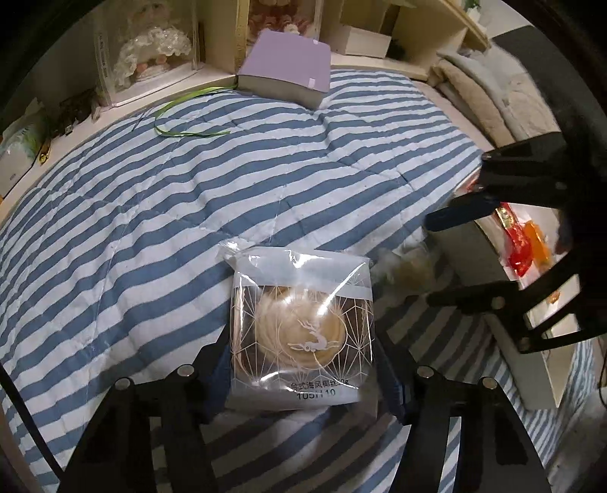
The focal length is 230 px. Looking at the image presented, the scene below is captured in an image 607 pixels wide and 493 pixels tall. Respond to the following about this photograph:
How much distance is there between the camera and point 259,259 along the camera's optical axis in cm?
11.3

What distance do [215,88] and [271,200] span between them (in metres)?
0.169

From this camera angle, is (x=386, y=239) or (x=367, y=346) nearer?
(x=367, y=346)

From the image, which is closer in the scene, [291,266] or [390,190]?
[291,266]

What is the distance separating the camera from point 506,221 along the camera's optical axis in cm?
19.9

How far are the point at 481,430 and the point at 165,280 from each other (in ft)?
0.516

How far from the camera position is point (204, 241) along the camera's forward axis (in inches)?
5.40

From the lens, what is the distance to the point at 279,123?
0.640 ft

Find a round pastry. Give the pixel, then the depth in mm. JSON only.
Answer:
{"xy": [301, 330], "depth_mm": 105}

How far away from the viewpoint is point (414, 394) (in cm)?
7.1

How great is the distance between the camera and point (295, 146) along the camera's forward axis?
0.187 metres

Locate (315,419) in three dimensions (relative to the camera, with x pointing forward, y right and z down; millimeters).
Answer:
(113, 5, 79)

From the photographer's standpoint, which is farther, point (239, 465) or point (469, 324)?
point (469, 324)

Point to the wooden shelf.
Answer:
(227, 34)

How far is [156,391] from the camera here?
0.068 metres

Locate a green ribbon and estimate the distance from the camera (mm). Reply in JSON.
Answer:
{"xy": [181, 134], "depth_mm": 168}

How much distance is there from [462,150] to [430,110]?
0.312 feet

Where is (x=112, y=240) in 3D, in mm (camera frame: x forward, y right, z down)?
(123, -124, -18)

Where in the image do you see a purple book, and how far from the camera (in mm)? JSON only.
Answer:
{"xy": [285, 72], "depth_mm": 198}

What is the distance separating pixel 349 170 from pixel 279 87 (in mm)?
126

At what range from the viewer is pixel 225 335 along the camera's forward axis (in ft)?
0.332

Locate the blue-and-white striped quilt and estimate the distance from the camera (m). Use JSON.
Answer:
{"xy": [189, 197], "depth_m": 0.146}

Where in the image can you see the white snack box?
[531, 364]
